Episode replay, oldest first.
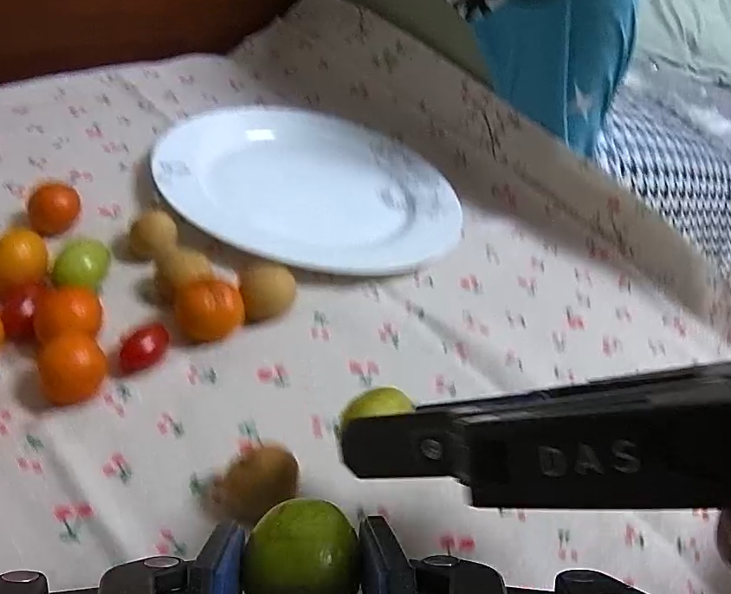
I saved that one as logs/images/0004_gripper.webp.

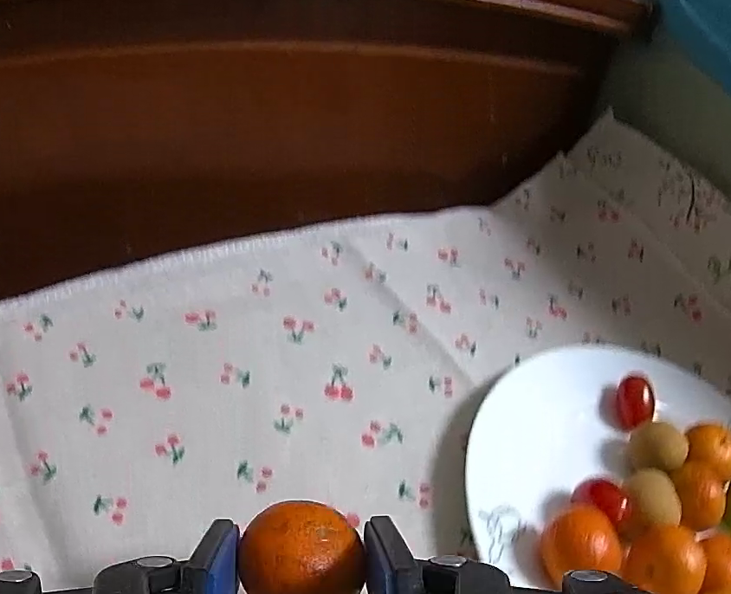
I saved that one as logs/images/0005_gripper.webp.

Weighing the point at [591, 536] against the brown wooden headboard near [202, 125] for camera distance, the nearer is the point at [591, 536].
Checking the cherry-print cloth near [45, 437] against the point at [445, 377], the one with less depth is the cherry-print cloth near [45, 437].
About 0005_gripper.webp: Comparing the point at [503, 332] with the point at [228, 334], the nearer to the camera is the point at [228, 334].
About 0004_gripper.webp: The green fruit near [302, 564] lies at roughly 125 millimeters from the camera.
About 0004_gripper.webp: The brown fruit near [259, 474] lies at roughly 227 millimeters from the camera.
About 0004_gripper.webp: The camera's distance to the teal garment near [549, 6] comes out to 412 millimeters.
